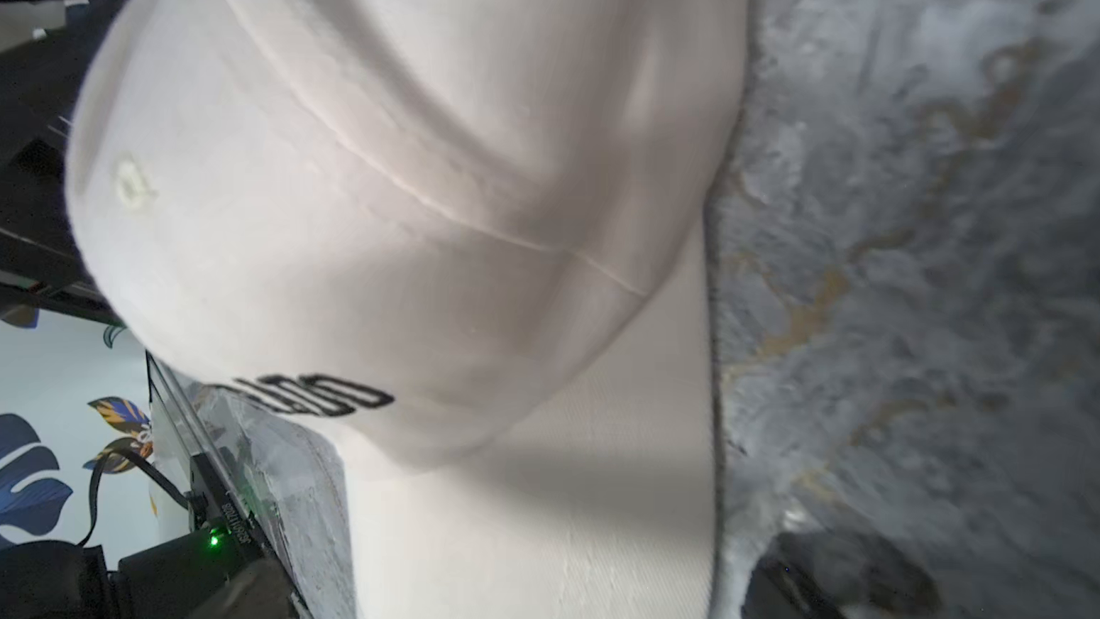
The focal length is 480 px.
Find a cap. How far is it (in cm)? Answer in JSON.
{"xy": [405, 115], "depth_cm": 5.9}
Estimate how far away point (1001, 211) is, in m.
0.07
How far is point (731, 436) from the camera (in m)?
0.10
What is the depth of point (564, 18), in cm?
6.2
